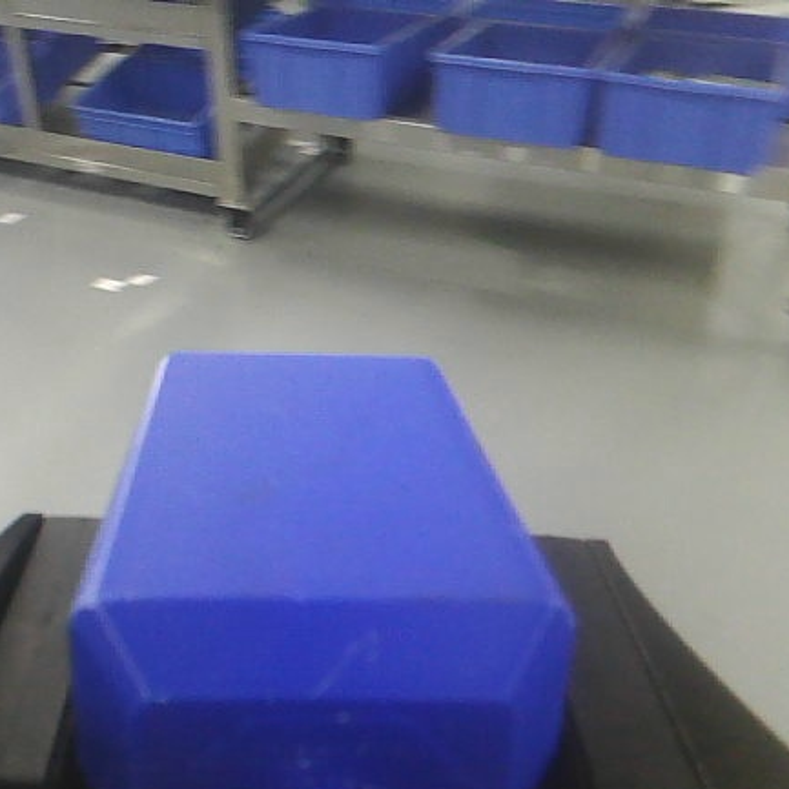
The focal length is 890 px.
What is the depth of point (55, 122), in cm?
260.0
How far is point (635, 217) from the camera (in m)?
2.440
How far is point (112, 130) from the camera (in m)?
2.476
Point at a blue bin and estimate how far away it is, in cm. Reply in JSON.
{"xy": [671, 117], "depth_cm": 174.2}
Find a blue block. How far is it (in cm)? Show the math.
Pixel: (323, 620)
Edges: (73, 614), (569, 614)
Apparent size = 569 - 73 = 496 px
True size ≈ 4.6 cm
Distance from the camera = focal length · true size / apparent size = 890 · 4.6 / 496 = 8.3 cm
